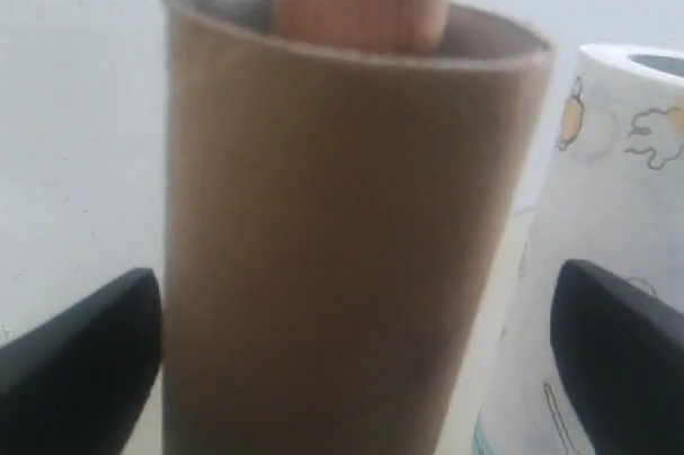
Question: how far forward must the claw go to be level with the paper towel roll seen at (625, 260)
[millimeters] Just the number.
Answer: 54

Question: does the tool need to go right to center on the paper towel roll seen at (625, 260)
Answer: Yes.

